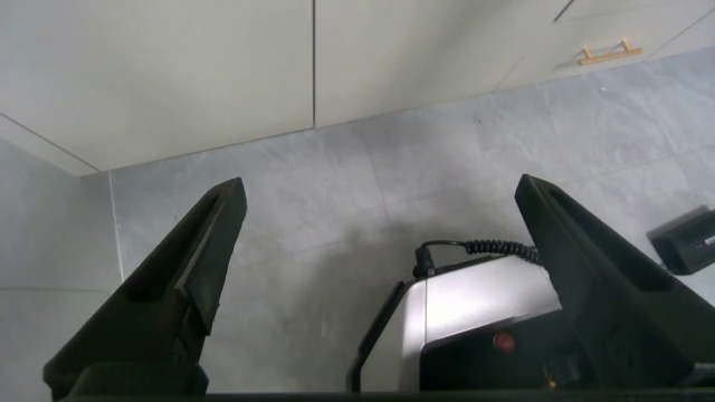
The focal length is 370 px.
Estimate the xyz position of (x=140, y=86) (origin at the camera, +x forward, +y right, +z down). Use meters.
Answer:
(0.463, -0.269, -0.149)

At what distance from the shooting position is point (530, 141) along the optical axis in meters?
0.897

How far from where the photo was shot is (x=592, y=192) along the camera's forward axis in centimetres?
89.4

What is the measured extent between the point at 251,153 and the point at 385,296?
420 mm

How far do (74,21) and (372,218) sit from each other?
1.916 feet

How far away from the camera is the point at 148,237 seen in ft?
2.406

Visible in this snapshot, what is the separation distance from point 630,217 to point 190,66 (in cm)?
102.5

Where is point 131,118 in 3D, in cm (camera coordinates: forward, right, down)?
(52.5, -31.8, -12.2)

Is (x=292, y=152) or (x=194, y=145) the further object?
(x=292, y=152)

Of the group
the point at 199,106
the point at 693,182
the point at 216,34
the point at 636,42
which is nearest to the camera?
the point at 216,34

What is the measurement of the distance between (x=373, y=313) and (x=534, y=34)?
599 mm

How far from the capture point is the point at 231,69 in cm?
48.3

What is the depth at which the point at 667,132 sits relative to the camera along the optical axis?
0.977m

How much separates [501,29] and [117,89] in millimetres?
562

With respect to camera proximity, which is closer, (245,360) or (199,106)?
(199,106)

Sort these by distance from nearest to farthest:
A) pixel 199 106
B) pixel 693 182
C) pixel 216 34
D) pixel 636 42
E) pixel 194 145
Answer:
pixel 216 34
pixel 199 106
pixel 194 145
pixel 636 42
pixel 693 182

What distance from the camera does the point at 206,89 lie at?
507 millimetres

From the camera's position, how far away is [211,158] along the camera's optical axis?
2.576ft

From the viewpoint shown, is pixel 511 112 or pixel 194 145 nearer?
pixel 194 145

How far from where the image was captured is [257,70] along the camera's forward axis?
1.644 ft

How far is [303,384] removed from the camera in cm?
70.3

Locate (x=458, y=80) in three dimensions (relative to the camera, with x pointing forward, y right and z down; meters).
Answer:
(0.711, 0.207, -0.240)

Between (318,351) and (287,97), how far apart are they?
484 mm
